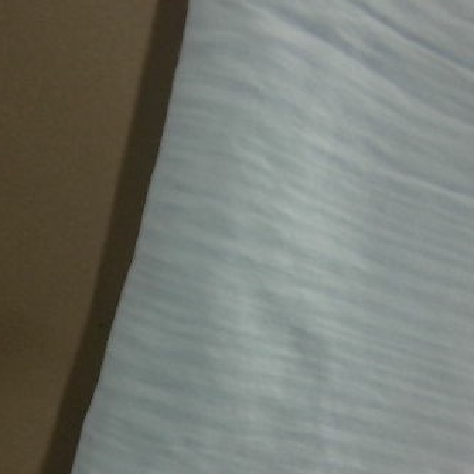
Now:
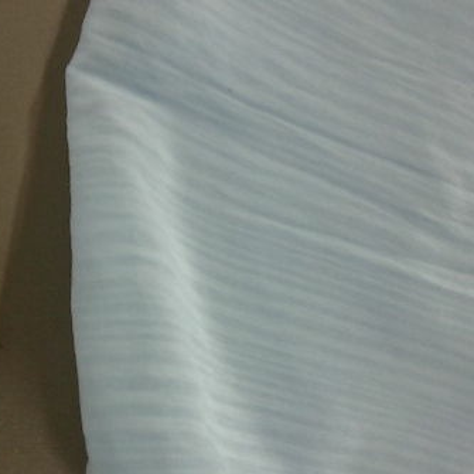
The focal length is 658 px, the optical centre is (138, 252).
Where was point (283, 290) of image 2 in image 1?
[439, 260]
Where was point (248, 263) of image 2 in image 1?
[400, 227]
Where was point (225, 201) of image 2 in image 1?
[376, 151]
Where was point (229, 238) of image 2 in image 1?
[379, 196]
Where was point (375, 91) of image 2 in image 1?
out of view
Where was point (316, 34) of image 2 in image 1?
out of view
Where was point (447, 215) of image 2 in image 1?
out of view
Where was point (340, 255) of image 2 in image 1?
out of view
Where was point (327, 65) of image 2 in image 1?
out of view
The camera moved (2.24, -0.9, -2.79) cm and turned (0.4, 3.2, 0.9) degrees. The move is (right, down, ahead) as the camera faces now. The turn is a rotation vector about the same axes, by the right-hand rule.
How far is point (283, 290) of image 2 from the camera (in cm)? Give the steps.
Match in image 1: (439, 260)
Lens distortion: small
With the camera's turn undone = (439, 260) rotated by (-0.4, -3.2, -0.9) degrees = (396, 260)
Disparity in x = 396 - 283 = 113 px
Pixels from centre = 396 - 138 = 258 px
Depth = (focal length * move right - pixels from centre * move ahead) / disparity = (658 * 2.24 - 258 * (-2.79)) / 113 = (1473.92 - (-719.82)) / 113 = 2193.74 / 113 = 19.4 cm
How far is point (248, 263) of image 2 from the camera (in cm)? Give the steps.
Match in image 1: (400, 227)
Lens distortion: small
With the camera's turn undone = (400, 227) rotated by (-0.4, -3.2, -0.9) degrees = (358, 228)
Disparity in x = 358 - 248 = 110 px
Pixels from centre = 358 - 138 = 220 px
Depth = (focal length * move right - pixels from centre * move ahead) / disparity = (658 * 2.24 - 220 * (-2.79)) / 110 = (1473.92 - (-613.8)) / 110 = 2087.72 / 110 = 19.0 cm
